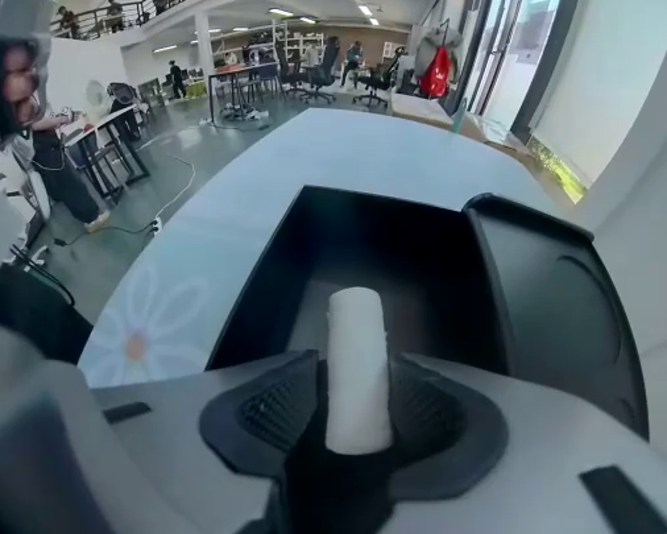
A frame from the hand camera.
Operator: What's nearer the camera in this picture, pixel (418,87) or the white cylinder at pixel (357,351)?
Robot: white cylinder at pixel (357,351)
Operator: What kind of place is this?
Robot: It is a large indoor workspace with tables, office chairs and people in the background.
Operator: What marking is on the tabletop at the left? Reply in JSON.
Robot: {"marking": "flower", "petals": "pale", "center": "orange"}
Operator: Let me check the distance from the white cylinder at pixel (357,351) to pixel (361,435). I need it in centimeters. Just the number.
Robot: 4.2
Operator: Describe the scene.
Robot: A gripper holds a white cylindrical object above an open black container on a pale table. Behind it is a large room with a grey floor, desks, office chairs and several people. Bright windows or glass doors are on the right.
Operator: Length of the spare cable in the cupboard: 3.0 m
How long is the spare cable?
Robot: 3.0 m
